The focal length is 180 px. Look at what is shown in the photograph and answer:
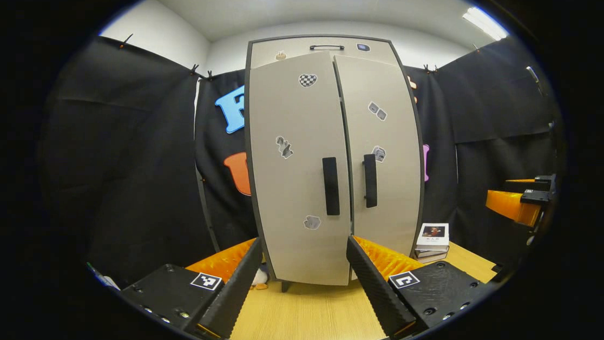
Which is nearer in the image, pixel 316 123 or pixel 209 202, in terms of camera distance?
pixel 316 123

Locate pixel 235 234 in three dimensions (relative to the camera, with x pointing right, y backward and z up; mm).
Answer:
(-474, -1083, -515)

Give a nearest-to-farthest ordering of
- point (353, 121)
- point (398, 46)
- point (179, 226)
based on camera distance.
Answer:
point (353, 121)
point (179, 226)
point (398, 46)

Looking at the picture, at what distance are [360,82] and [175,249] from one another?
3.946 ft

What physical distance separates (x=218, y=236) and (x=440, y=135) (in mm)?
1763

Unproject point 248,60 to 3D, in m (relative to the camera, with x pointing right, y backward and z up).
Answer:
(-0.181, -0.443, 0.406)

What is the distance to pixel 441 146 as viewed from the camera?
88.6 cm

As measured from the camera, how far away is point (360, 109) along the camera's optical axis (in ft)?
1.27

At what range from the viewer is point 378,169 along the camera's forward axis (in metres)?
0.41

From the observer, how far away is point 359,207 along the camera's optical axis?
41.3 cm

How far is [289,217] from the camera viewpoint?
443 millimetres

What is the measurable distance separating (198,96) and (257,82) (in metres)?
0.88

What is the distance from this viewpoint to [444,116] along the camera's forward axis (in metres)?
0.86

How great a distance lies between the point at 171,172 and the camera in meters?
0.78

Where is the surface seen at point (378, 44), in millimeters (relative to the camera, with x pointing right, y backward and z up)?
(268, -418, 510)

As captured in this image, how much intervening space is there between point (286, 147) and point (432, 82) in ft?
4.22

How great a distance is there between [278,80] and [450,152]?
1.21 m

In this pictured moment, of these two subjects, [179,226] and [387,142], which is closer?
[387,142]

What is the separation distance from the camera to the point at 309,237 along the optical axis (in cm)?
43.3

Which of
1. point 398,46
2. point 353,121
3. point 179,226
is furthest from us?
point 398,46

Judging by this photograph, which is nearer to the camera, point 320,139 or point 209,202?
point 320,139

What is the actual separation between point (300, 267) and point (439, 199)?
108.0 cm

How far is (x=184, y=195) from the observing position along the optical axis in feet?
2.82
